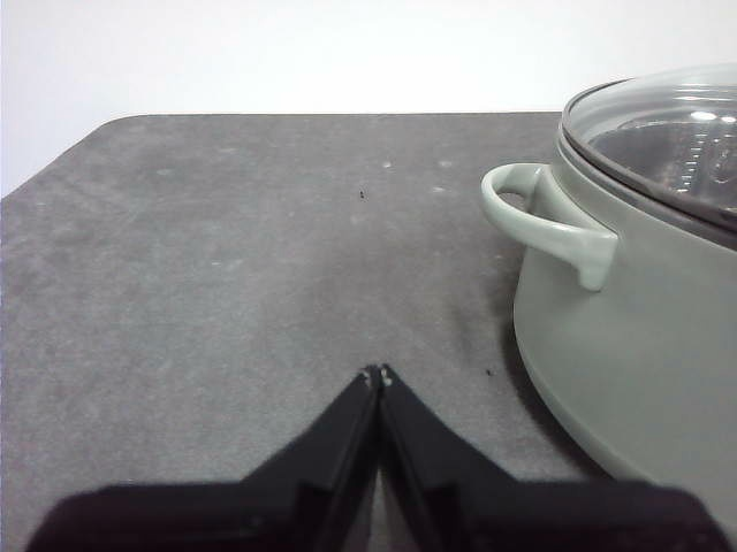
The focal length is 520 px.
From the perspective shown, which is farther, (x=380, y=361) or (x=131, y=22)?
(x=131, y=22)

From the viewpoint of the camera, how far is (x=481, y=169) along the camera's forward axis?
0.572 meters

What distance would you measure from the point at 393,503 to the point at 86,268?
1.234 feet

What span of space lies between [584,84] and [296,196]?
19.31 inches

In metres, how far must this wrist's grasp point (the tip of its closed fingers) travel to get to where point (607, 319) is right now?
0.113

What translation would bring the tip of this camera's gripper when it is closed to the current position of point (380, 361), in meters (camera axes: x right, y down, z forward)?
(0.002, 0.024, 0.179)

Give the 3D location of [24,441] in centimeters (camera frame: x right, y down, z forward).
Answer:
(-17.7, 8.2, 26.3)

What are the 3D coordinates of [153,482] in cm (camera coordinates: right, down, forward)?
(-10.3, 9.5, 24.3)

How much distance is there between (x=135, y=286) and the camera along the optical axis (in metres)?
0.378

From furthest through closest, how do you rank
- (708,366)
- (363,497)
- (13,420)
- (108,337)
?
(108,337), (13,420), (708,366), (363,497)

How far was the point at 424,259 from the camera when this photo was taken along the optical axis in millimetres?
412

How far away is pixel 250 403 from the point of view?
284 millimetres

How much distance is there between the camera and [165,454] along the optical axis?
0.256 metres

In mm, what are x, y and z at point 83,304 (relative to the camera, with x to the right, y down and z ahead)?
(-201, 19, 360)

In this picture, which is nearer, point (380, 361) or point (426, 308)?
point (380, 361)

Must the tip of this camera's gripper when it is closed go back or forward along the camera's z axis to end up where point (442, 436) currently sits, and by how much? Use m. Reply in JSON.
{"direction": "back", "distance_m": 0.040}

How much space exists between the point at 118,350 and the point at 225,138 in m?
0.413

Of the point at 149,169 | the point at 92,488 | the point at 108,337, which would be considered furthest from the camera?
the point at 149,169

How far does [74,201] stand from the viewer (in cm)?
50.1

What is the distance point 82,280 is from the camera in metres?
0.386

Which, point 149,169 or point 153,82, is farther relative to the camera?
point 153,82

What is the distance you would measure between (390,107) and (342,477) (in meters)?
0.735

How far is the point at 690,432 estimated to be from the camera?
18.4 centimetres

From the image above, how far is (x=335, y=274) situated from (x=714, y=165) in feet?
0.828

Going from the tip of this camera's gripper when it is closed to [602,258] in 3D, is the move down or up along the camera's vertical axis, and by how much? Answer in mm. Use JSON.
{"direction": "up", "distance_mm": 34}

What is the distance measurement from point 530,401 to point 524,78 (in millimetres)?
596

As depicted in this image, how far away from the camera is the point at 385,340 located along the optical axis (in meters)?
0.328
